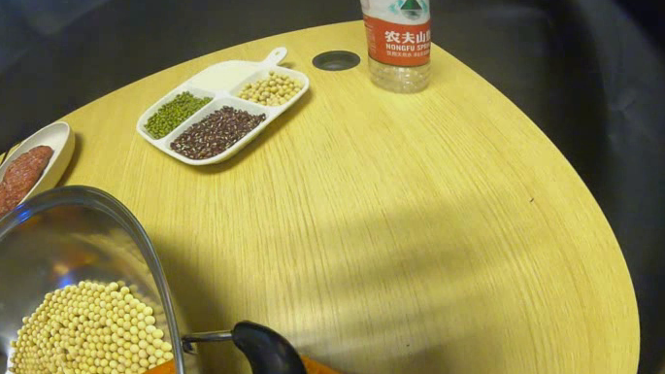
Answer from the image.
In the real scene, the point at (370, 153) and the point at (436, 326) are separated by 15cm, point to point.
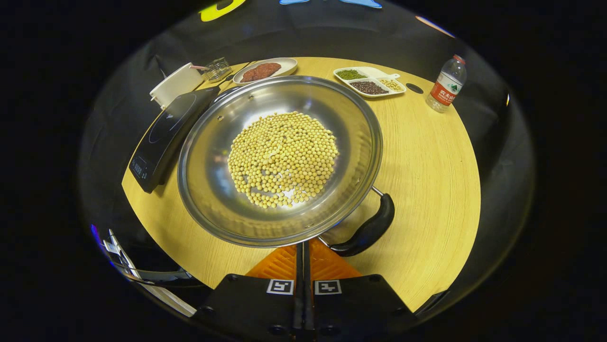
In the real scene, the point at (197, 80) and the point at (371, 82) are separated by 70cm, point to point.
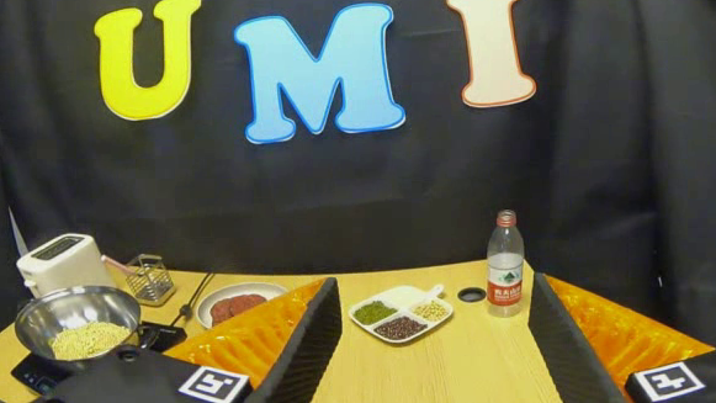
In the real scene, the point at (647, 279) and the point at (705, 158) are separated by 40cm, point to point.
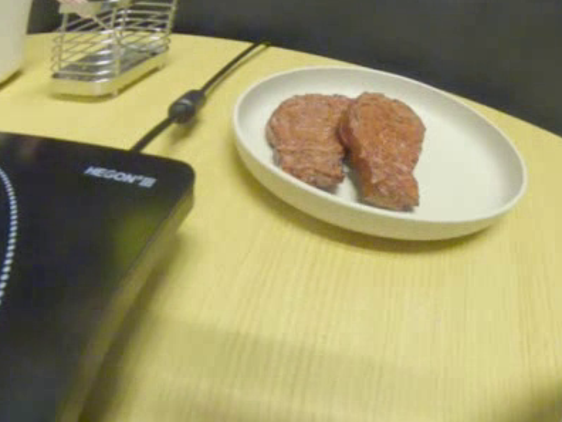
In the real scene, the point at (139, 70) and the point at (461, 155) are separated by 31cm, point to point.
